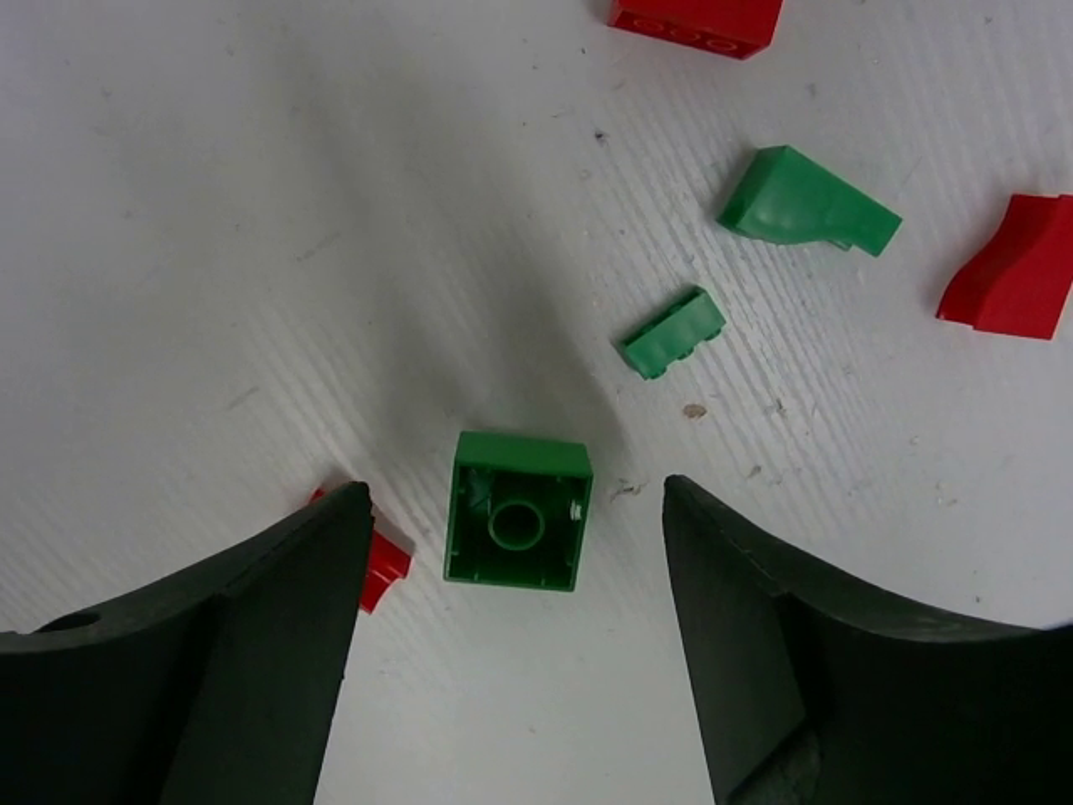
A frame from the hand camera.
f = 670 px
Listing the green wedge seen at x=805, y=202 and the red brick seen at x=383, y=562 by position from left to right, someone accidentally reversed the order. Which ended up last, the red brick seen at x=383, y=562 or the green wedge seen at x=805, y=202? The red brick
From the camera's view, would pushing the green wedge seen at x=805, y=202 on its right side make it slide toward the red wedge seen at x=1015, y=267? No
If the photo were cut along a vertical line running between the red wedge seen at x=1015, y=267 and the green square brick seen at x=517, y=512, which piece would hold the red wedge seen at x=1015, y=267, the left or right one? Right
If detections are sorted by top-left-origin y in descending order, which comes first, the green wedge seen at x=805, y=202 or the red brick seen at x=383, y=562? The red brick
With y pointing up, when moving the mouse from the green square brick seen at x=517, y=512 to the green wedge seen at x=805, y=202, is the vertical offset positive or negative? Positive
